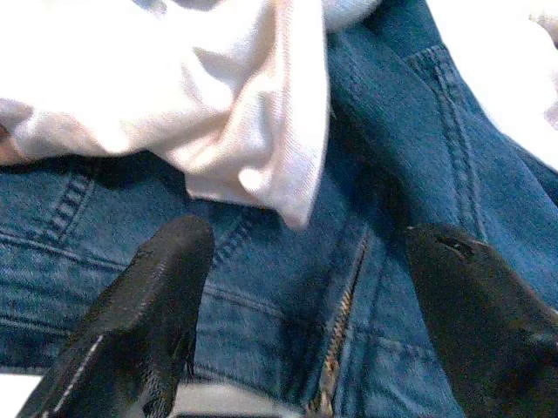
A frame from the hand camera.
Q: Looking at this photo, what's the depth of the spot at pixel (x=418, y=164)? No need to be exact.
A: 12 cm
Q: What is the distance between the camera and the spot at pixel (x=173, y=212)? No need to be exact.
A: 16 cm
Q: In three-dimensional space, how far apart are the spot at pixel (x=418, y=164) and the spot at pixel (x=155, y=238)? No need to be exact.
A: 9 cm
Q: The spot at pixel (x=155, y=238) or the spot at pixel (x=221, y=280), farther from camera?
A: the spot at pixel (x=221, y=280)
